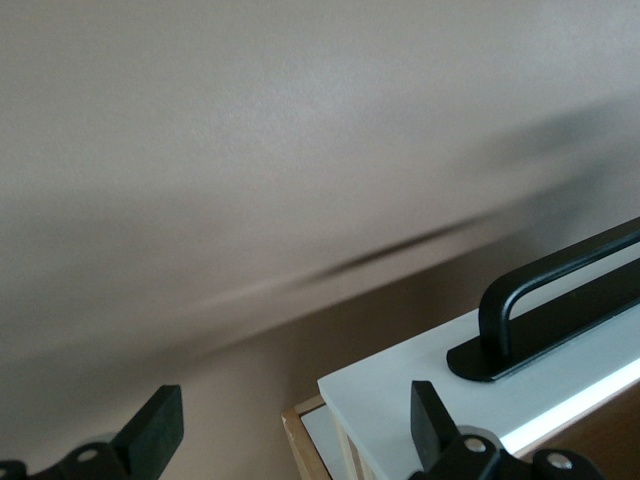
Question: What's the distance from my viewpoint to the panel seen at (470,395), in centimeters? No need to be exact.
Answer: Close to 17 centimeters.

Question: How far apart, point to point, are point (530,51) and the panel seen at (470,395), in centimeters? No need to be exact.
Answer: Best guess: 33 centimeters.

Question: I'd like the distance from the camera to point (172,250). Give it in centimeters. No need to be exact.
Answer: It's roughly 27 centimeters from the lens.

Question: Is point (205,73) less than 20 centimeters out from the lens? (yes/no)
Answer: No

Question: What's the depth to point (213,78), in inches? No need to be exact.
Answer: Close to 10 inches.

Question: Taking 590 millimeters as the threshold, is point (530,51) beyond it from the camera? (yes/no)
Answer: No

